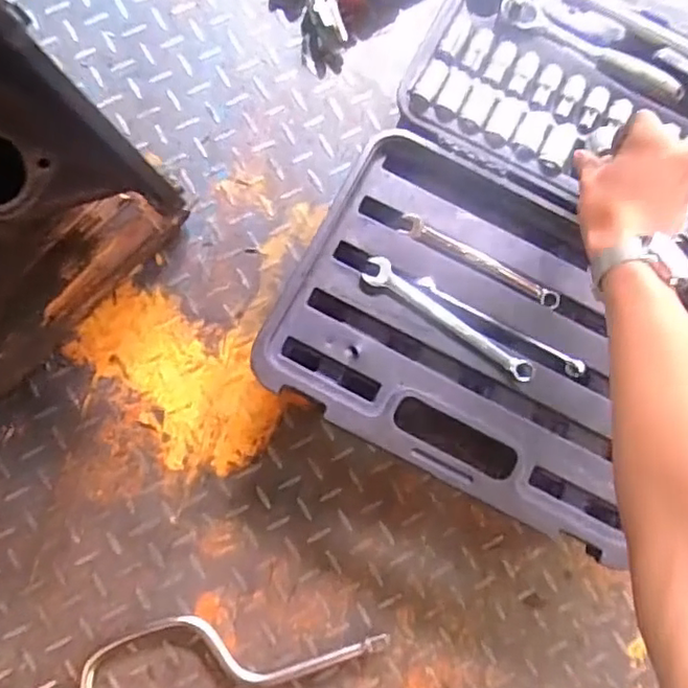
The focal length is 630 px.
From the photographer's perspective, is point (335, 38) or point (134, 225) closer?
point (134, 225)

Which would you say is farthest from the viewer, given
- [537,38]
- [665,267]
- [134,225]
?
[537,38]

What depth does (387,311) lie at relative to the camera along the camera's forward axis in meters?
0.574

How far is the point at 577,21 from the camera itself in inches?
24.15

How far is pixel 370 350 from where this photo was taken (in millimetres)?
561

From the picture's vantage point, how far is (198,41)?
2.124 ft

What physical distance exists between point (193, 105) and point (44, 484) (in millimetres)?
400

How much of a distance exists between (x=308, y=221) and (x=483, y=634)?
0.427 meters

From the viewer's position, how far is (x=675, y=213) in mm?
450

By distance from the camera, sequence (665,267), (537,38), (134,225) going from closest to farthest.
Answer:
(665,267)
(134,225)
(537,38)

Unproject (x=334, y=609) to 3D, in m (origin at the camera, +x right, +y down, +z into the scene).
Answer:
(-0.009, 0.246, 0.584)

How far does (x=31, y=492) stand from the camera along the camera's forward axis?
590mm

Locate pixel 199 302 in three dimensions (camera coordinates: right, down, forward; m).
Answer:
(-0.142, -0.040, 0.616)

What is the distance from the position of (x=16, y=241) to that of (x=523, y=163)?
1.480ft

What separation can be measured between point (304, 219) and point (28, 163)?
275 millimetres

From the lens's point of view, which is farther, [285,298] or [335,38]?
[335,38]

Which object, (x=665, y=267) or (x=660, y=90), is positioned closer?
(x=665, y=267)

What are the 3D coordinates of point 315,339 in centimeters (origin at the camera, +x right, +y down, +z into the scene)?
(-2.6, -0.4, 56.2)

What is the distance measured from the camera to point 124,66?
0.639 metres

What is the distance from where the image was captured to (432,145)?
596 millimetres

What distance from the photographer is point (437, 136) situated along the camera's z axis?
23.44 inches

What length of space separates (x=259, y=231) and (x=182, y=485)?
10.10 inches

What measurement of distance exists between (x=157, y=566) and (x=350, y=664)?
20.0cm
